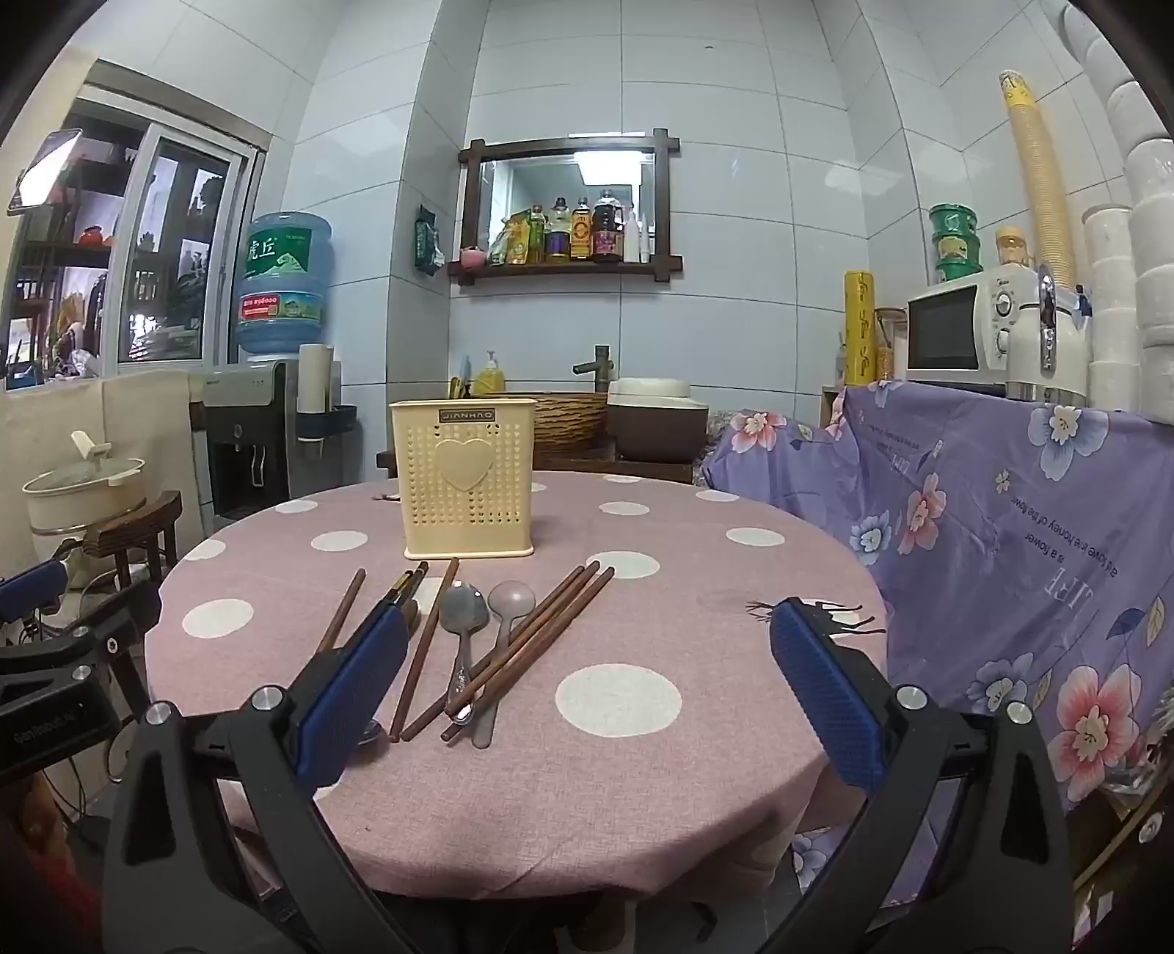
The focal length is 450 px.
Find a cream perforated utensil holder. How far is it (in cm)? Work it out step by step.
Location: (462, 455)
Edges: (399, 480), (530, 476)
Size in pixels = √((530 − 399)² + (480 − 476)²) = 131 px
Physical size ≈ 12.9 cm
Depth = focal length × physical size ÷ size in pixels = 450 × 12.9 ÷ 131 = 44.3 cm
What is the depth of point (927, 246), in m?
0.875
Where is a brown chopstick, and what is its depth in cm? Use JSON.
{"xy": [552, 630], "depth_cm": 29.6}
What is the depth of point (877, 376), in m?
1.115
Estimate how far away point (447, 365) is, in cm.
147.4
